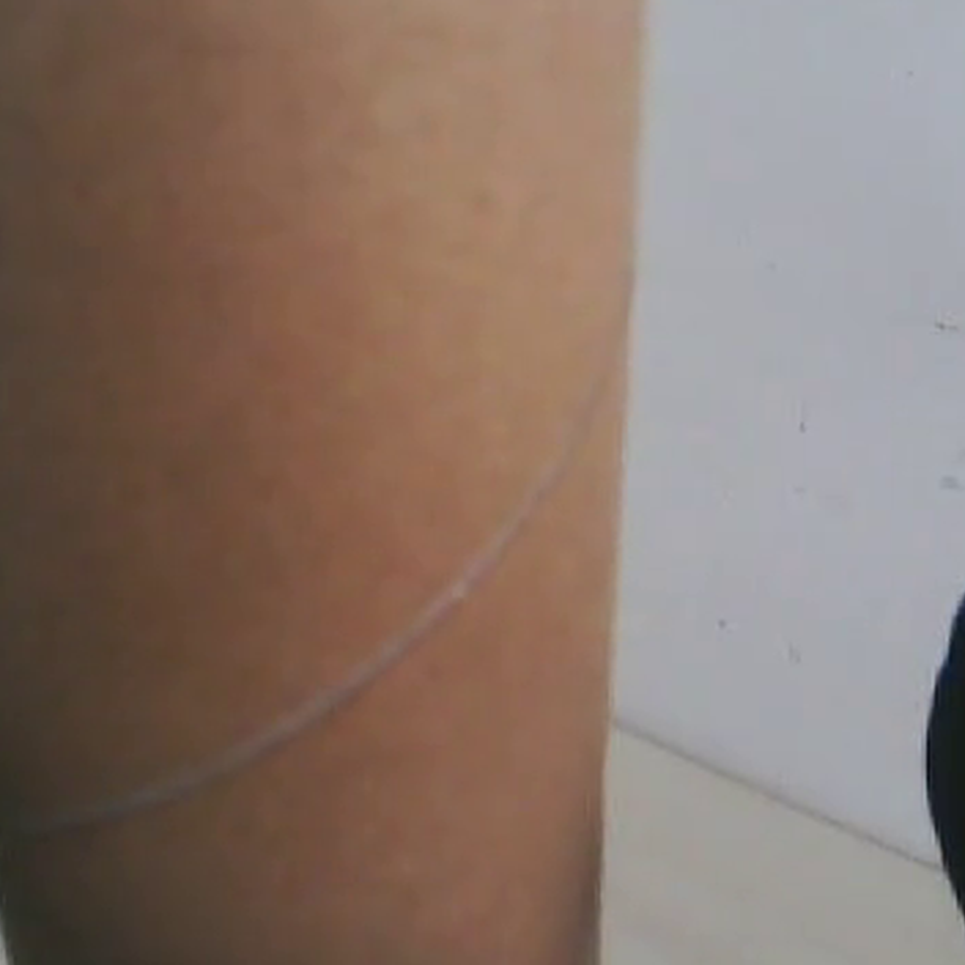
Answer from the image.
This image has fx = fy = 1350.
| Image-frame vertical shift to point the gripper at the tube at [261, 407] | up |
